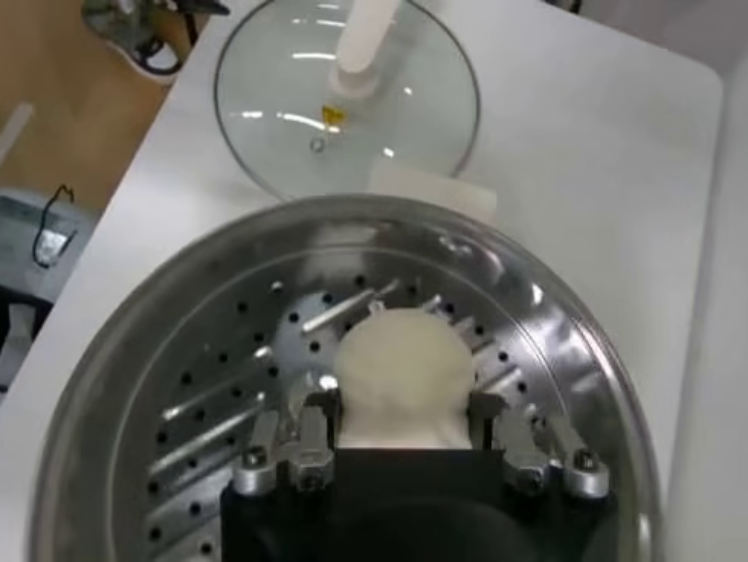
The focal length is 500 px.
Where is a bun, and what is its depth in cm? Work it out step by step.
Location: (402, 374)
Edge pixels: (336, 374), (475, 374)
Apparent span = 475 − 336 = 139 px
Real span ≈ 6.5 cm
Distance from the camera = focal length × real span ÷ apparent span = 500 × 6.5 ÷ 139 = 23.4 cm
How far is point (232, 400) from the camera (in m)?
0.307
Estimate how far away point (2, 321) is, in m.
0.864
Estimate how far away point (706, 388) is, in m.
0.479
